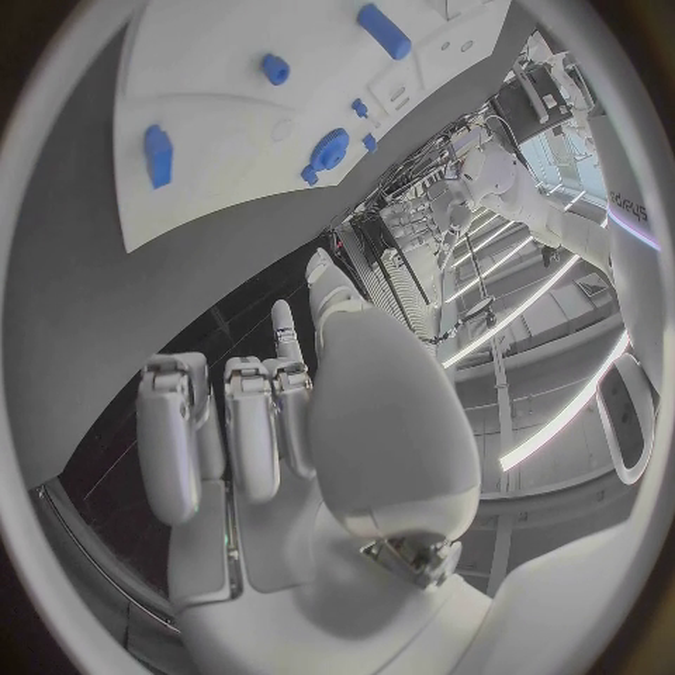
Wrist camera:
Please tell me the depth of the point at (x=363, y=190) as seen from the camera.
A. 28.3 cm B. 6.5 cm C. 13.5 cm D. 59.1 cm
D.
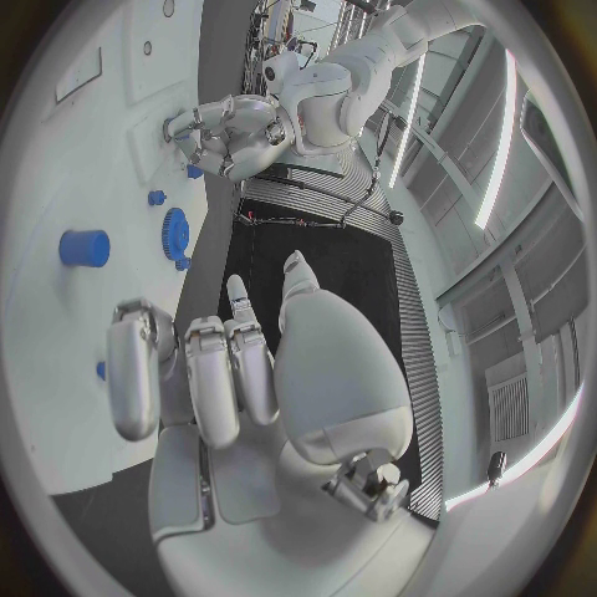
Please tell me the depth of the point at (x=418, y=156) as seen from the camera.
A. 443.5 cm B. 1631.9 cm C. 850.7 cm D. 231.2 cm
D.
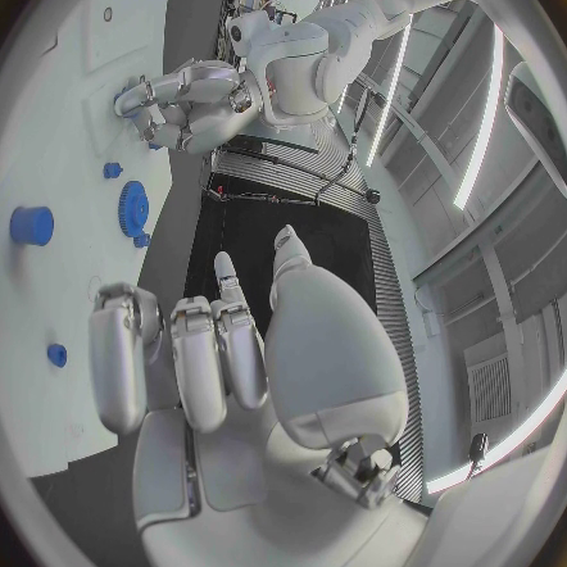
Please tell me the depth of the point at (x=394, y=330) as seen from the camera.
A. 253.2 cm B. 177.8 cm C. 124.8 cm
C.
